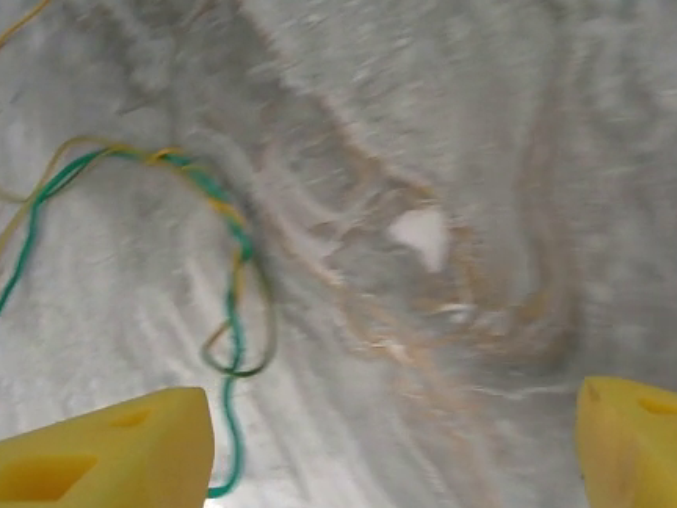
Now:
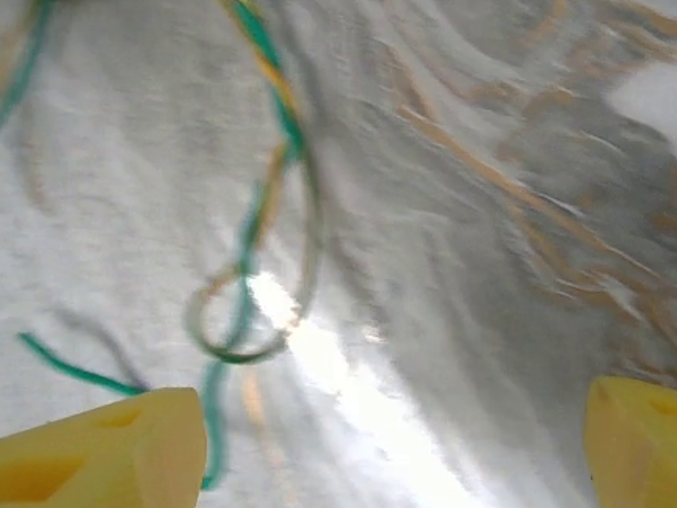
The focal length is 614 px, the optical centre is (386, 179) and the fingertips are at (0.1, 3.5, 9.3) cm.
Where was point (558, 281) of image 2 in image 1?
[360, 342]
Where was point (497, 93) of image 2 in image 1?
[328, 227]
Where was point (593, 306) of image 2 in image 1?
[379, 356]
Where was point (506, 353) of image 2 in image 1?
[329, 391]
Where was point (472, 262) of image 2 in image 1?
[309, 334]
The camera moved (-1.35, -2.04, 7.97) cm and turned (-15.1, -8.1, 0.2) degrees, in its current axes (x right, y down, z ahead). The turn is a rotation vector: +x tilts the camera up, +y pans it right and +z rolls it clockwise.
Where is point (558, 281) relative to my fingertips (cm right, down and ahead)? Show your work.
Match in image 1: (360, 342)
Lens distortion: small
With the camera's turn undone = (360, 342) rotated by (15.1, 8.1, -0.2) degrees = (447, 176)
Shift in x = 447 - 558 = -111 px
Pixels from centre = 447 - 386 = 61 px
Depth = (focal length · move right - pixels from centre · move ahead) / shift = (614 · (-1.35) - 61 · 7.97) / (-111) = (-828.9 - 486.17) / (-111) = -1315.07 / (-111) = 11.8 cm
Right of the camera = (x - centre x) · depth / focal length = (558 - 386) · 11.8 / 614 = 3.3 cm
Down from the camera = (y - centre y) · depth / focal length = (281 - 179) · 11.8 / 614 = 2.0 cm
Offset = (right, down, depth) - fingertips = (3.3, 2.0, 11.8) - (0.1, 3.5, 9.3) = (3.2, -1.5, 2.5) cm
Would closing now pinch that exact spot? no
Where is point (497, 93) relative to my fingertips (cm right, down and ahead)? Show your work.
Match in image 1: (328, 227)
Lens distortion: small
With the camera's turn undone = (328, 227) rotated by (15.1, 8.1, -0.2) degrees = (415, 64)
Shift in x = 415 - 497 = -82 px
Pixels from centre = 415 - 386 = 29 px
Depth = (focal length · move right - pixels from centre · move ahead) / shift = (614 · (-1.35) - 29 · 7.97) / (-82) = (-828.9 - 231.13) / (-82) = -1060.03 / (-82) = 12.9 cm
Right of the camera = (x - centre x) · depth / focal length = (497 - 386) · 12.9 / 614 = 2.3 cm
Down from the camera = (y - centre y) · depth / focal length = (93 - 179) · 12.9 / 614 = -1.8 cm
Offset = (right, down, depth) - fingertips = (2.3, -1.8, 12.9) - (0.1, 3.5, 9.3) = (2.2, -5.3, 3.6) cm
Would closing now pinch that exact spot? no
